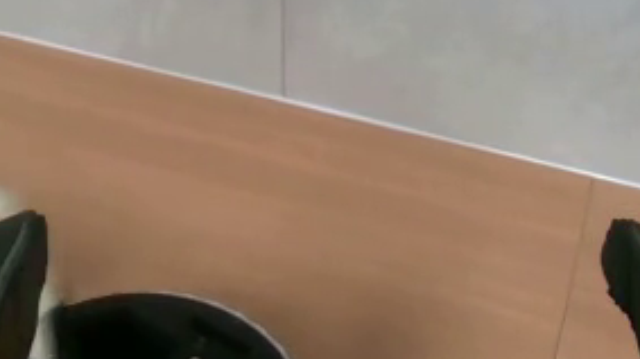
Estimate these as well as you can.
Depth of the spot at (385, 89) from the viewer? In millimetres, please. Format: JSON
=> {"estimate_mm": 719}
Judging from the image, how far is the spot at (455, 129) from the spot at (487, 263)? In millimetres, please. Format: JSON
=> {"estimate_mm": 146}
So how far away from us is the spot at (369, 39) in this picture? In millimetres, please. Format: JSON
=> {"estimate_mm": 695}
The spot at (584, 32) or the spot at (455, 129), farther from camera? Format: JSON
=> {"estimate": "spot at (455, 129)"}
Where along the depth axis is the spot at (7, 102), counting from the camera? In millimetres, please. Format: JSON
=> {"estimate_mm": 820}
